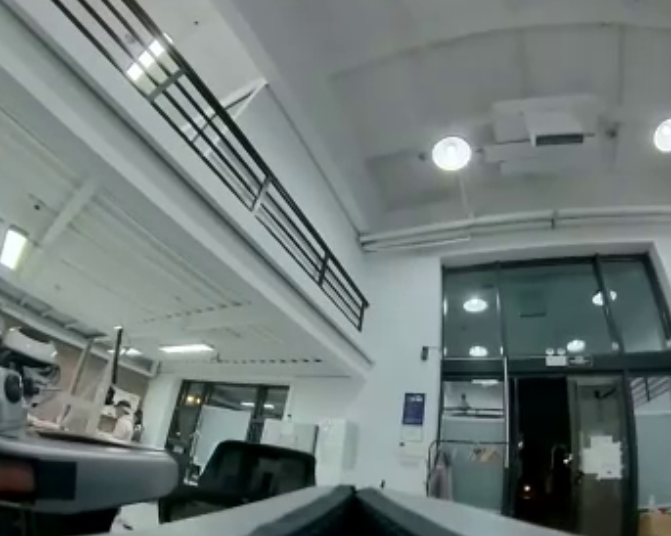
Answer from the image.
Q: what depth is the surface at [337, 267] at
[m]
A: 4.26
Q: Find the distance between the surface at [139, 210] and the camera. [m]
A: 1.93
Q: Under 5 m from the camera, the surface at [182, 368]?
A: no
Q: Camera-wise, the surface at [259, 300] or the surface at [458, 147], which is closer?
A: surface at [259, 300]
